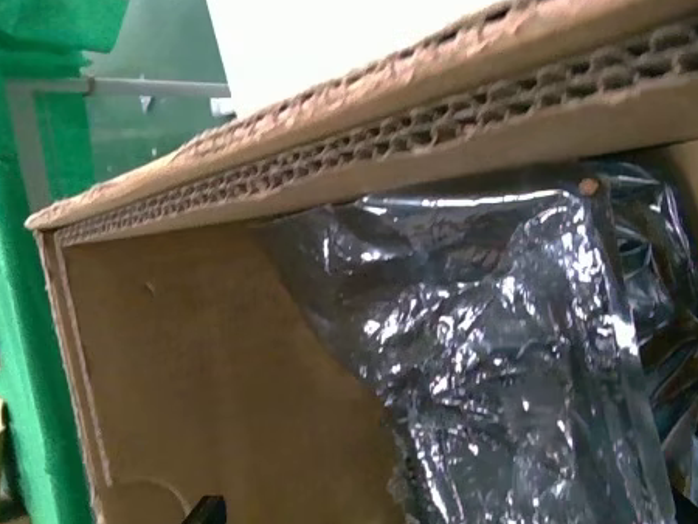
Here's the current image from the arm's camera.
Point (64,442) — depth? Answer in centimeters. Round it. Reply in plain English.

From where the picture was taken, point (64,442) is about 99 cm away.

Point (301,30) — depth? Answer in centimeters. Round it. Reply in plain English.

From where the picture was taken, point (301,30) is about 34 cm away.

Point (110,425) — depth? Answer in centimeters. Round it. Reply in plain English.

From where the picture was taken, point (110,425) is about 22 cm away.

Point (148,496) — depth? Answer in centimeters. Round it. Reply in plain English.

From where the picture was taken, point (148,496) is about 23 cm away.

